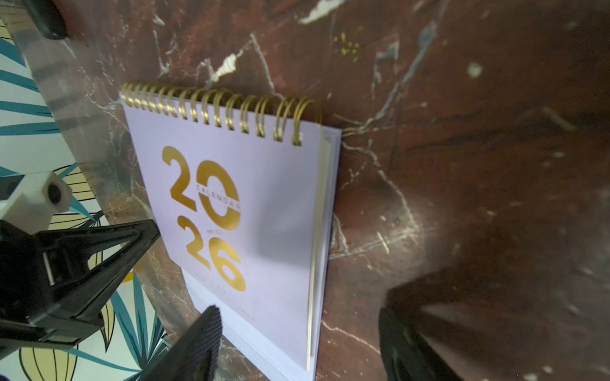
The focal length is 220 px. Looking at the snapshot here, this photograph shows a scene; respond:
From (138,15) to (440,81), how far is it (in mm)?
162

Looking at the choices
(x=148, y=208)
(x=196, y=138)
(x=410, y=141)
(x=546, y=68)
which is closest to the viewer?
(x=546, y=68)

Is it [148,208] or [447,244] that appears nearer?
[447,244]

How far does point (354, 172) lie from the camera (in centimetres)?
8.6

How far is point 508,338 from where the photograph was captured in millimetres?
76

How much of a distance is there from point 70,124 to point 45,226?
0.171 m

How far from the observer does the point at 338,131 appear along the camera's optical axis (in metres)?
0.083

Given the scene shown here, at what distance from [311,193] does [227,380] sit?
1.056 ft

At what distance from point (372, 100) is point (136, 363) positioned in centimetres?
60.6

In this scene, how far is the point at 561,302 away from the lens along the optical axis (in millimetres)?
65

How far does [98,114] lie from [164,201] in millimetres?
141

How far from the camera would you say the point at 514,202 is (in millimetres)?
63

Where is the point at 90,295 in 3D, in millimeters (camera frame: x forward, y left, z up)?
(167, 163, -74)

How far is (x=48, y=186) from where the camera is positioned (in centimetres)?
20.2

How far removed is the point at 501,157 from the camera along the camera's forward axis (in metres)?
0.061

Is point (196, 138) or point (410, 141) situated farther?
point (196, 138)

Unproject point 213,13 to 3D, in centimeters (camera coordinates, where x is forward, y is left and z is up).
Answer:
(9.6, 4.0, 7.2)

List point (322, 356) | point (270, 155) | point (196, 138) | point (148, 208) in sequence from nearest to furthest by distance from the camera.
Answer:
point (270, 155) < point (196, 138) < point (322, 356) < point (148, 208)

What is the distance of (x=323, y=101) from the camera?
83mm

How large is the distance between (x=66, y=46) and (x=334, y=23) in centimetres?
28.5

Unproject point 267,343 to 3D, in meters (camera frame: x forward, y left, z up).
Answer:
(0.168, 0.029, -0.107)

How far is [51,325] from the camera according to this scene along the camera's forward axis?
153mm
